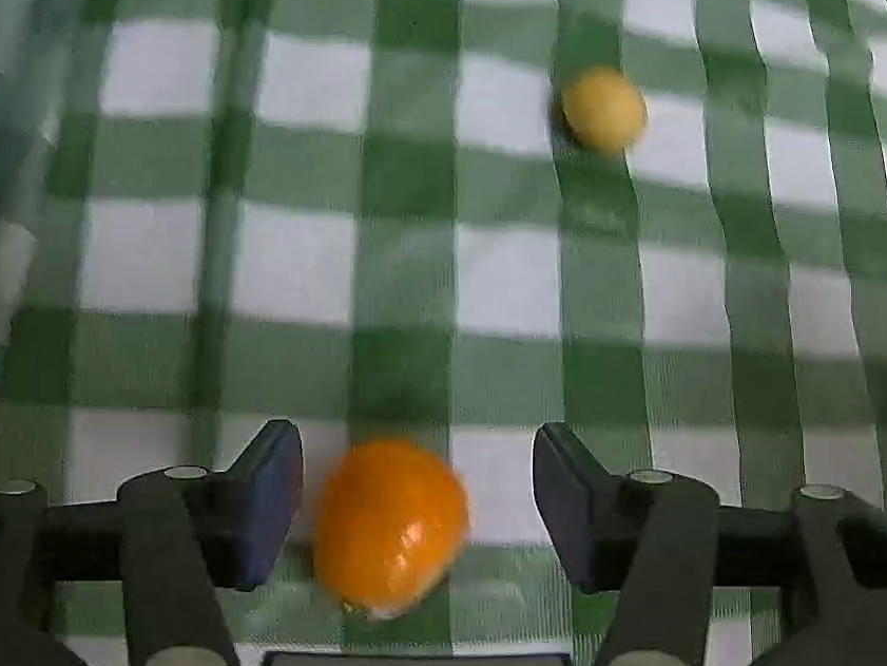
Operator: Determine the bigger item in real life: the orange seen at <392, 510> or the tan round fruit seen at <603, 109>.
Robot: orange
Operator: Compared with the tan round fruit seen at <603, 109>, is the orange seen at <392, 510> further right or left in the photo?
Robot: left
Operator: Relative to the tan round fruit seen at <603, 109>, is the orange seen at <392, 510> up or down in the image?
Robot: down
